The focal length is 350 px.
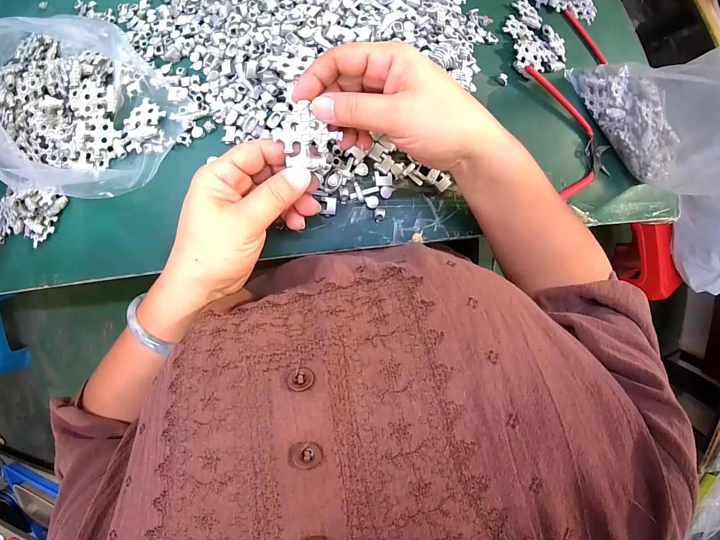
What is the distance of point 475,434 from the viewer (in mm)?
139

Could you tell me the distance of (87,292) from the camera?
86.6cm

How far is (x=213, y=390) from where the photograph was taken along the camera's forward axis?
0.491ft

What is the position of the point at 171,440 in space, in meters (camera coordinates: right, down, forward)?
(-0.086, 0.083, 0.133)

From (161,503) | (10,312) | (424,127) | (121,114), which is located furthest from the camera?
(10,312)

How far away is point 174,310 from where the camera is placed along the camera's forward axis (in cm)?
19.6

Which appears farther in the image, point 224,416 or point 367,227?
point 367,227

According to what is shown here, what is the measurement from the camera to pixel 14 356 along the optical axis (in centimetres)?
78.6

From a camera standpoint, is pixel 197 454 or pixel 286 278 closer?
pixel 197 454

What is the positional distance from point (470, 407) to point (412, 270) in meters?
0.087

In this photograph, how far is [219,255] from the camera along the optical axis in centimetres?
18.5

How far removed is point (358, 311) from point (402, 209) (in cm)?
13.6

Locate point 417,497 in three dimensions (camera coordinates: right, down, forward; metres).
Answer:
(0.030, 0.094, 0.123)

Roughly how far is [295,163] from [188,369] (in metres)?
0.137

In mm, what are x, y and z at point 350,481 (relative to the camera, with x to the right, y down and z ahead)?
(1, 90, 129)

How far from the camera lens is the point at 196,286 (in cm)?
19.1

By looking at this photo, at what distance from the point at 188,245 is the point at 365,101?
0.436ft

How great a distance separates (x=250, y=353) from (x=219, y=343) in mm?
20

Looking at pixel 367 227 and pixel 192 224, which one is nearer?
pixel 192 224

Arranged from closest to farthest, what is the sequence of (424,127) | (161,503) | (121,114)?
(161,503), (424,127), (121,114)

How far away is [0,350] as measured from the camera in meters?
0.711

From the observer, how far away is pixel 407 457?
13.5 cm

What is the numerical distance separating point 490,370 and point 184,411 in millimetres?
150
